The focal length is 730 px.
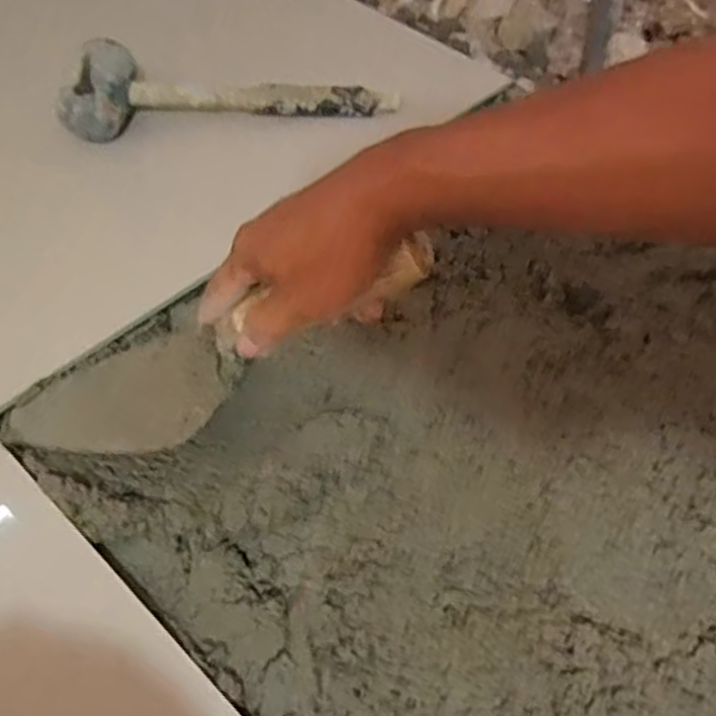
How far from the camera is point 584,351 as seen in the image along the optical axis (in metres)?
0.537

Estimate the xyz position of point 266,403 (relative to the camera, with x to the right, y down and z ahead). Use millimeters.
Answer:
(-63, 31, 503)

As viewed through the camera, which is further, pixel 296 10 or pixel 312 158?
pixel 296 10

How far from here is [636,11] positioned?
94.5 cm

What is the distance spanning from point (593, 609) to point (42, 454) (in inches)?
13.92

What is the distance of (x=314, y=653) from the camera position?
0.409 metres

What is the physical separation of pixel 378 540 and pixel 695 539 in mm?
194

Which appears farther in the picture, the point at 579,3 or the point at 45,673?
the point at 579,3

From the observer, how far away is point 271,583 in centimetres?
44.5

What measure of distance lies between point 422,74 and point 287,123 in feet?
0.589

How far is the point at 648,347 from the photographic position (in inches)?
21.33

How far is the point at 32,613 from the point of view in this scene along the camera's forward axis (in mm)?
411

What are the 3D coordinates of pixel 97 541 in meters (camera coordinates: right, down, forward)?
(-0.157, 0.110, 0.439)

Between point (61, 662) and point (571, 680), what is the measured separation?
278 millimetres

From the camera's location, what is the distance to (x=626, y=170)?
10.35 inches

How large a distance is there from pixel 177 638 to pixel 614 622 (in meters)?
0.250

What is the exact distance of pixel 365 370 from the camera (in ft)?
1.728

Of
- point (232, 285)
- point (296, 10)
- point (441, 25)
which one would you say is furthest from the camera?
point (441, 25)

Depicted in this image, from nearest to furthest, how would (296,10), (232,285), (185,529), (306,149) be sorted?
(232,285) → (185,529) → (306,149) → (296,10)

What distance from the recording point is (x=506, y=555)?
1.469 ft

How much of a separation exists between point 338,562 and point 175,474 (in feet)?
0.387

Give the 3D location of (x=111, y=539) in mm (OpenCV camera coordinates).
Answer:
(-148, 109, 440)

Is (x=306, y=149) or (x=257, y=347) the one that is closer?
(x=257, y=347)
